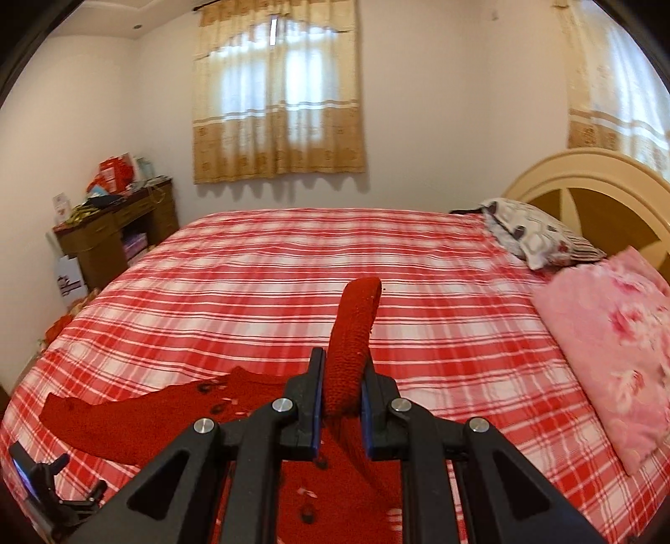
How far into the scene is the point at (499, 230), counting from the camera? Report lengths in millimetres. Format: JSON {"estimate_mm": 960}
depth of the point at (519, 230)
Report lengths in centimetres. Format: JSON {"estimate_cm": 80.9}
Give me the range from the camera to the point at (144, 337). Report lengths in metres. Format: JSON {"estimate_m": 0.484}
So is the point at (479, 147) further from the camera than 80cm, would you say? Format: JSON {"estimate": true}
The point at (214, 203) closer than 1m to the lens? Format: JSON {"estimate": false}
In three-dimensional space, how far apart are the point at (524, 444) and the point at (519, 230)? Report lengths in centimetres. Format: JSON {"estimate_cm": 83.3}
